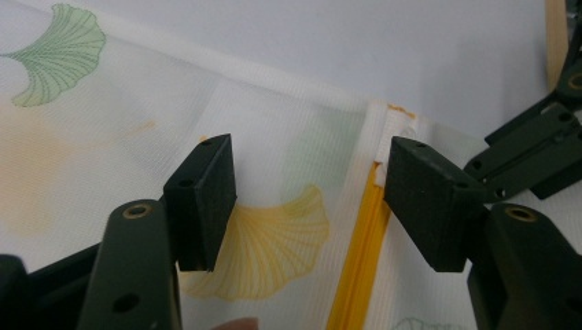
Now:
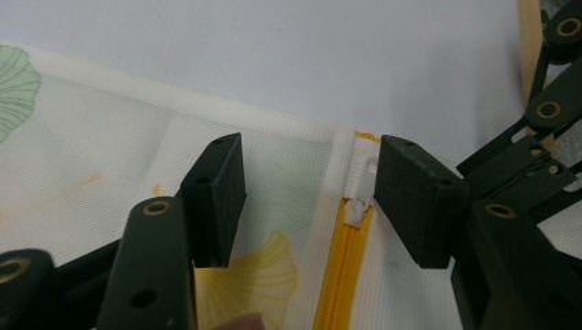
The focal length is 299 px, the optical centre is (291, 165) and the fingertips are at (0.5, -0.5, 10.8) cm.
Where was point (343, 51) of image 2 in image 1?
[378, 36]
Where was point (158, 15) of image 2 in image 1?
out of view
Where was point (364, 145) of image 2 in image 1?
[396, 117]
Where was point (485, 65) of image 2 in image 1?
[513, 57]
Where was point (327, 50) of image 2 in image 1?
[363, 34]
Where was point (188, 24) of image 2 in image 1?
[237, 2]
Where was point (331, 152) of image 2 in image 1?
[364, 121]
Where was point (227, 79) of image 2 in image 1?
[270, 51]
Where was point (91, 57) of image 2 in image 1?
[150, 23]
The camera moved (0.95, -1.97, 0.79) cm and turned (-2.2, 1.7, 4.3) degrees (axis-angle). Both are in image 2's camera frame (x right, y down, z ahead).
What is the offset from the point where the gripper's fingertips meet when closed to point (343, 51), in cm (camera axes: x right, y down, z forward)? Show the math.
Match in image 1: (378, 36)
Lens distortion: small
Corrected for the turn = (378, 36) rotated by (2.2, -1.7, -4.3) degrees = (360, 17)
Parallax in y = 17 - 51 = -34 px
Pixels from centre = 17 - 165 = -148 px
Depth = (focal length × move down - pixels from centre × move ahead) / parallax = (299 × (-1.97) - (-148) × 0.79) / (-34) = (-589.03 - (-116.92)) / (-34) = -472.11 / (-34) = 13.9 cm
Right of the camera = (x - centre x) × depth / focal length = (343 - 291) × 13.9 / 299 = 2.4 cm
Down from the camera = (y - centre y) × depth / focal length = (51 - 165) × 13.9 / 299 = -5.3 cm
From the fingertips = (right, down, depth) - fingertips = (2.4, -5.3, 13.9) - (0.5, -0.5, 10.8) = (1.9, -4.8, 3.1) cm
Would closing now pinch that exact spot? no
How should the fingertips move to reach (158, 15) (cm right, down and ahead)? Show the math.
Match in image 1: out of view, so can't triangulate
Estimated depth ≈ 13.4 cm
Right of the camera = (x - centre x) × depth / focal length = (158 - 291) × 13.4 / 299 = -6.0 cm
Down from the camera = (y - centre y) × depth / focal length = (15 - 165) × 13.4 / 299 = -6.7 cm
From the fingertips = (right, down, depth) - fingertips = (-6.0, -6.7, 13.4) - (0.5, -0.5, 10.8) = (-6.5, -6.2, 2.6) cm
Would closing now pinch that exact spot? no
